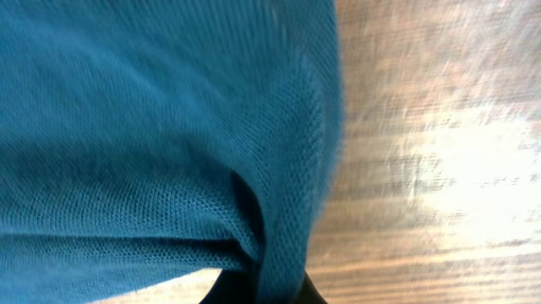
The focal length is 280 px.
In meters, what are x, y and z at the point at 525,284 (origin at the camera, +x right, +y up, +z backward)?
(0.090, -0.046, -0.095)

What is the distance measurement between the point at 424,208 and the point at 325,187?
32mm

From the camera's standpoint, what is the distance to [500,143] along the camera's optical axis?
75 mm

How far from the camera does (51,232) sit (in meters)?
0.095

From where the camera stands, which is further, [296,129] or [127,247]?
[127,247]

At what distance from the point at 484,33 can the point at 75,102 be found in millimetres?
108

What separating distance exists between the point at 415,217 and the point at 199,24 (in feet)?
0.279

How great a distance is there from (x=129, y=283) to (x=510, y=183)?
136mm

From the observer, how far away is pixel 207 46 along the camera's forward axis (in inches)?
2.69

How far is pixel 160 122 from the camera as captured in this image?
3.09 inches

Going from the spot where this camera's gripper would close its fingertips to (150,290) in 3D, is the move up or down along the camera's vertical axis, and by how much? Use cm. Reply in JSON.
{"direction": "down", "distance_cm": 2.2}

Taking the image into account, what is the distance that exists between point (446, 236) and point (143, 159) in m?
0.100

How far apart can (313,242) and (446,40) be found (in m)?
0.070

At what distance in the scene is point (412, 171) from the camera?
8.0 centimetres

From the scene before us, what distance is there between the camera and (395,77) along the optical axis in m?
0.070

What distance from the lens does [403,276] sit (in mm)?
98

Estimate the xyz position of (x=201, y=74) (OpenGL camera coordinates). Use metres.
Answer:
(-0.017, 0.020, -0.072)

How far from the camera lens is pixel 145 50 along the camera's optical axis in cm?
7.0

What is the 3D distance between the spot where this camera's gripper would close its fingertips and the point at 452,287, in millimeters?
69

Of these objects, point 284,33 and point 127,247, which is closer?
point 284,33

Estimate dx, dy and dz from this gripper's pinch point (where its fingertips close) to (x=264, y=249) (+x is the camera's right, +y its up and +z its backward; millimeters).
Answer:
(-1, 6, 14)

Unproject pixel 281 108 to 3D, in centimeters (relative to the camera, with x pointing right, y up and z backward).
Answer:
(0.4, 1.1, -7.2)

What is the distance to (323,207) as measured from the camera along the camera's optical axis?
0.088 meters

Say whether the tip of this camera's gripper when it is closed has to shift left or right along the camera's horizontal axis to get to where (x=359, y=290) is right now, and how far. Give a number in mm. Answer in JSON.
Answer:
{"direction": "right", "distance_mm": 35}

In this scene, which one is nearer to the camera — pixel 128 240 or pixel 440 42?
pixel 440 42
